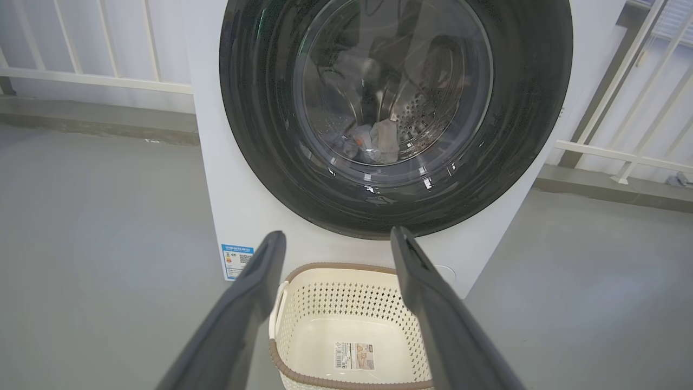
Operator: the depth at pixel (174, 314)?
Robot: ~498 mm
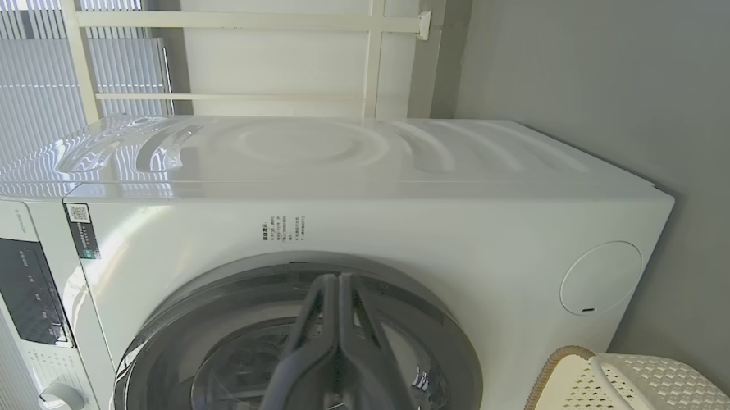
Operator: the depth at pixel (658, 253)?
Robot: ~501 mm
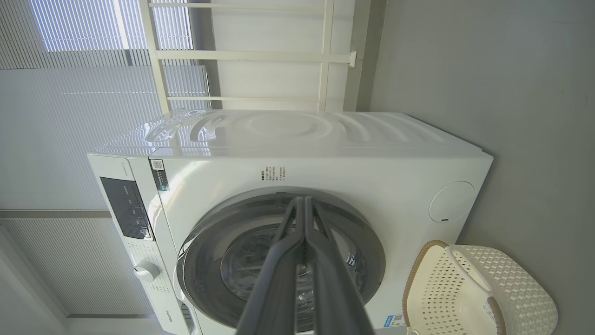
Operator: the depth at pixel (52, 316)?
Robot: ~1454 mm
